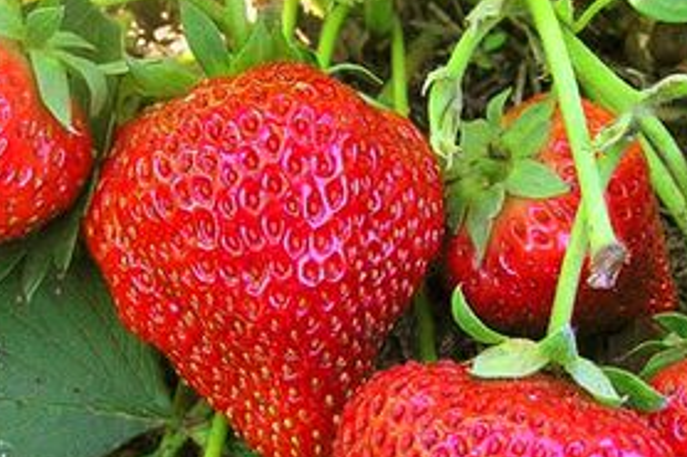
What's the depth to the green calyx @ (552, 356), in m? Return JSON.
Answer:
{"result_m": 0.300}
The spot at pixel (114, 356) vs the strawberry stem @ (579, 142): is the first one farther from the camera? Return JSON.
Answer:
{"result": true}
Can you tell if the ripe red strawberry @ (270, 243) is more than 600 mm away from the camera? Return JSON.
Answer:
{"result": false}
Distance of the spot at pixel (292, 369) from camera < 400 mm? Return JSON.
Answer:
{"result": true}
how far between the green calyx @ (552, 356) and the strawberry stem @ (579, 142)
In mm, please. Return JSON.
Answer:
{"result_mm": 25}
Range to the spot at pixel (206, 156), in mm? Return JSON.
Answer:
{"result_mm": 312}
